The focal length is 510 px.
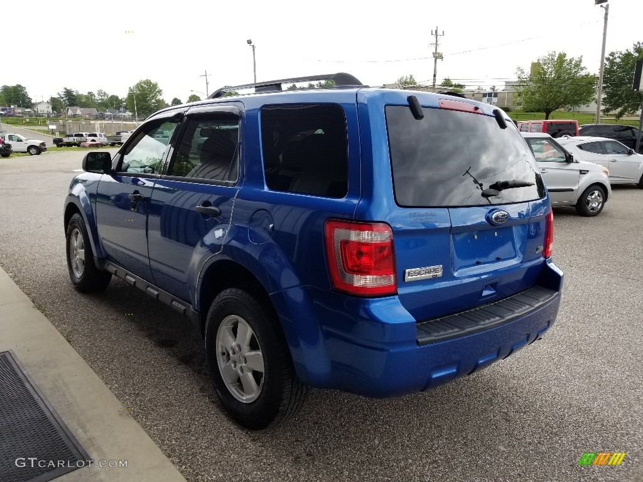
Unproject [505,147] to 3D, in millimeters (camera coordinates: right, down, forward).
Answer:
(1083, -554, 3033)

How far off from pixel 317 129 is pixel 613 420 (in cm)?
247

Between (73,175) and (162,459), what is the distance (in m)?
19.4

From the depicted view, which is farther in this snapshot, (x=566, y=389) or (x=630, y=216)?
(x=630, y=216)

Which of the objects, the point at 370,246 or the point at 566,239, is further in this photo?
the point at 566,239

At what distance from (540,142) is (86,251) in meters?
8.71

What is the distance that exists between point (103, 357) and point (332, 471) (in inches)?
84.1

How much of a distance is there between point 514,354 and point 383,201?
2.36 meters

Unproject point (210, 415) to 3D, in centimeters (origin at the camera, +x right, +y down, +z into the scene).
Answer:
(-67, 105, 311)

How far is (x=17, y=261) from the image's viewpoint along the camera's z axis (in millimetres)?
6602

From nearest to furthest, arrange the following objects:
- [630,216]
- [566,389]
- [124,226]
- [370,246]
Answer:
[370,246], [566,389], [124,226], [630,216]

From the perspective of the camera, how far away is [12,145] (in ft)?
130

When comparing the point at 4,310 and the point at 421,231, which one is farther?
the point at 4,310

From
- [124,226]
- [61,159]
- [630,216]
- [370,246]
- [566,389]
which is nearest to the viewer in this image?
[370,246]

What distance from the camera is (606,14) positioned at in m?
34.1

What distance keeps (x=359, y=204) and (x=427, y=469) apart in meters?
1.42

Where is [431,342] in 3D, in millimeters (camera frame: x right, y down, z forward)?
(515, 474, 2404)

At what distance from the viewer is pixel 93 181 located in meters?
4.74

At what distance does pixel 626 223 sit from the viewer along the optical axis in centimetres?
982

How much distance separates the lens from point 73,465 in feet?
8.54

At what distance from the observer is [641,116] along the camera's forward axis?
19812 millimetres

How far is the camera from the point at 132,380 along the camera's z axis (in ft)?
11.6

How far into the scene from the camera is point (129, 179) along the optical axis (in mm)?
4133
